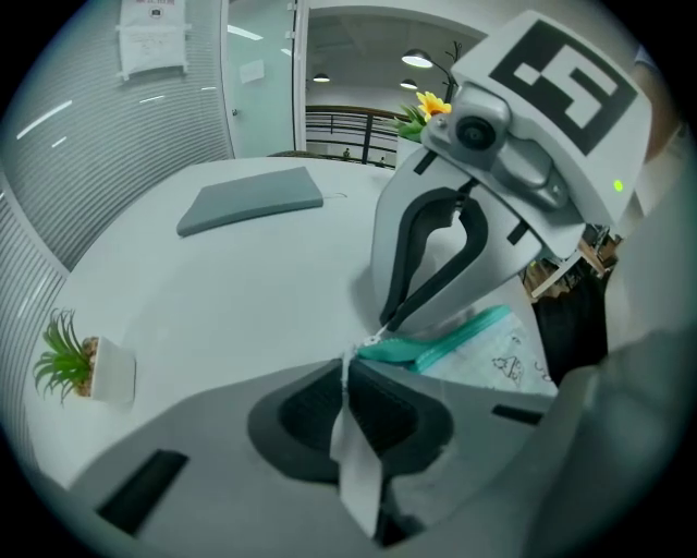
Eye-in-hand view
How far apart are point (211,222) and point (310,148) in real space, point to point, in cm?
approx 291.9 centimetres
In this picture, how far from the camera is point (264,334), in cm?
Roughly 11.6 centimetres from the viewpoint.
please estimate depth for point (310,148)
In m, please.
The depth is 2.228 metres.
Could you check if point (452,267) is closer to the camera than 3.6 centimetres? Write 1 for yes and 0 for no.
0
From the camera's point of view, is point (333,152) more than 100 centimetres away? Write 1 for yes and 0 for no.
1
